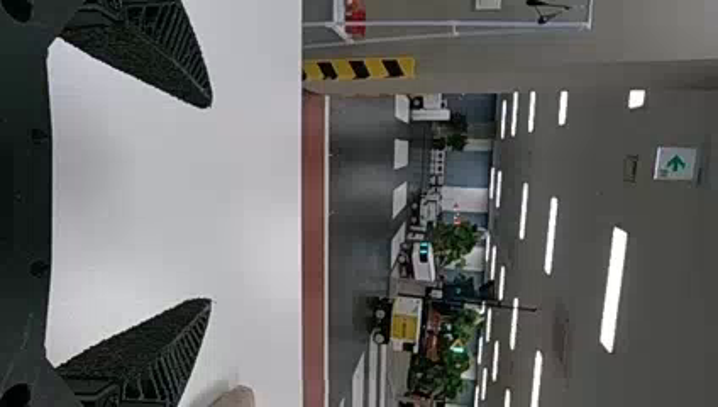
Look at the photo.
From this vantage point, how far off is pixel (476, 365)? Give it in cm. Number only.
1088.2

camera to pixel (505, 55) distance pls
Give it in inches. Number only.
71.9

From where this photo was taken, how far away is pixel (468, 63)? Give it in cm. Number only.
188.1

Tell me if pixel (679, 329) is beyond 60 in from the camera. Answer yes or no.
yes

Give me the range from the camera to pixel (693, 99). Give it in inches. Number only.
102.3

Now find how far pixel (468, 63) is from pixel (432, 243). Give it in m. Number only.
7.367

